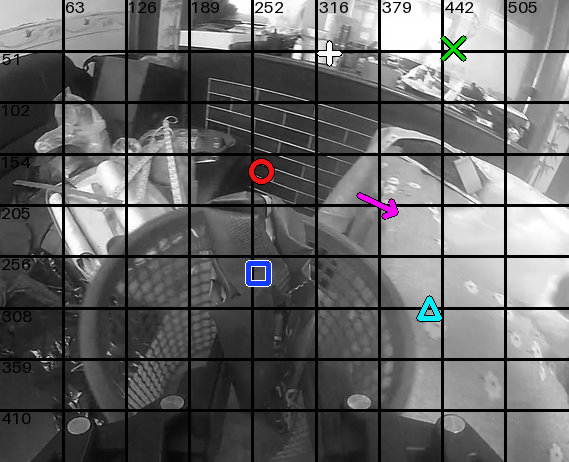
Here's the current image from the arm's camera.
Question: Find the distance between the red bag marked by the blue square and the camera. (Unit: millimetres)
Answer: 109

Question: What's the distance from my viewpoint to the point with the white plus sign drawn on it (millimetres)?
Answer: 878

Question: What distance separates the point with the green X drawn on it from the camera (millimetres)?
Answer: 807

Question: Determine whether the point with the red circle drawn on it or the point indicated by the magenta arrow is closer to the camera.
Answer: point indicated by the magenta arrow

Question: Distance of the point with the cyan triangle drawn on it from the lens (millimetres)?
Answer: 250

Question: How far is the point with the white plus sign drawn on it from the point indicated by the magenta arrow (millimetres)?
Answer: 745

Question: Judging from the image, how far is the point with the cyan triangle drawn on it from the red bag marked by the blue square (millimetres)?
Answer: 205

